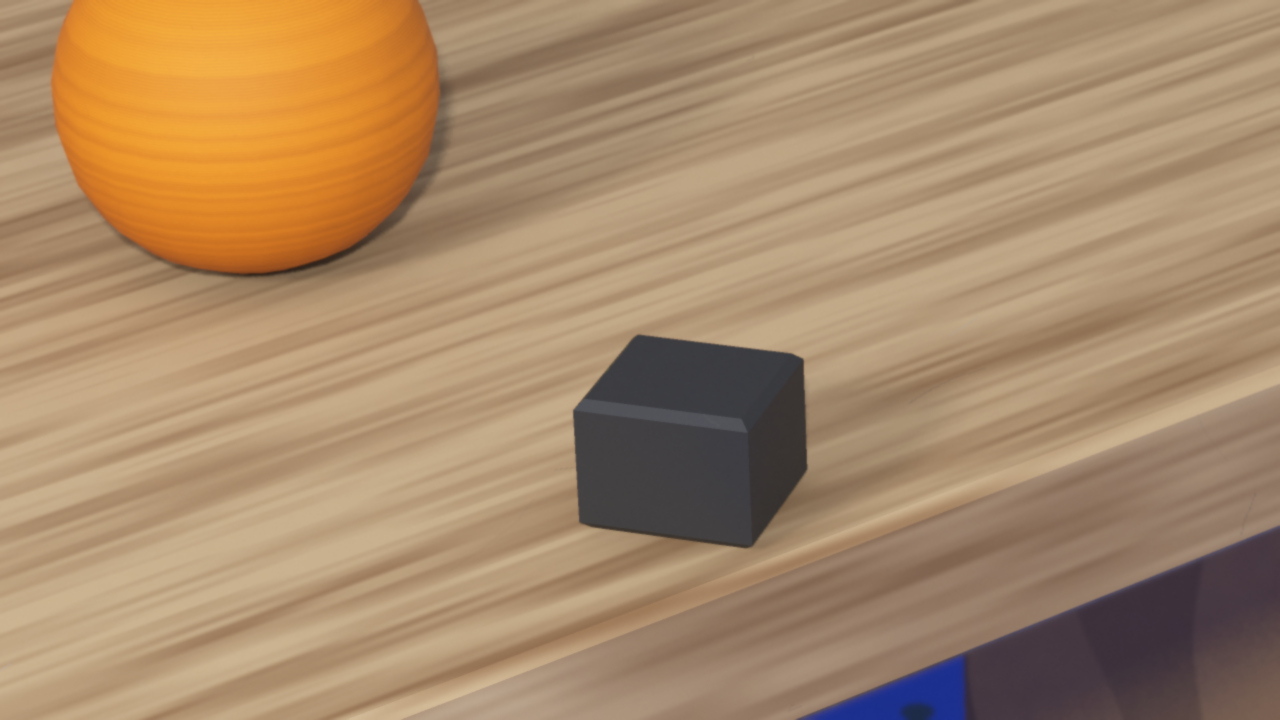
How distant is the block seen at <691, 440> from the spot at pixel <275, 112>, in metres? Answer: 0.109 m
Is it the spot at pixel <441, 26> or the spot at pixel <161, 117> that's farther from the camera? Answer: the spot at pixel <441, 26>
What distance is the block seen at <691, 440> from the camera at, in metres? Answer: 0.747 m
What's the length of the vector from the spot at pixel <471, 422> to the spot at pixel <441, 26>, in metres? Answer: 0.168 m
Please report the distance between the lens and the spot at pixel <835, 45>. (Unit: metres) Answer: 0.930 m
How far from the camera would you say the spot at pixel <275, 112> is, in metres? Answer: 0.815 m
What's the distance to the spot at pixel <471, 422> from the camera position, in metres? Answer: 0.796 m
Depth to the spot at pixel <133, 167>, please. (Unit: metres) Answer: 0.822 m
